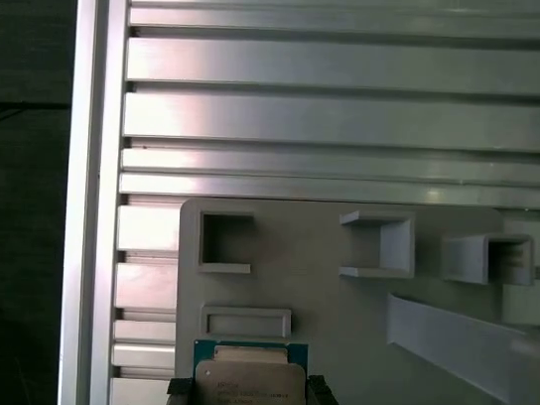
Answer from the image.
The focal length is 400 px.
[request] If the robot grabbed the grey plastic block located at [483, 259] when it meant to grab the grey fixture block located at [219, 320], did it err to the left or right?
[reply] right
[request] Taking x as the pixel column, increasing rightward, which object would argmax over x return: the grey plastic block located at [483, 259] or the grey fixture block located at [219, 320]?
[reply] the grey plastic block
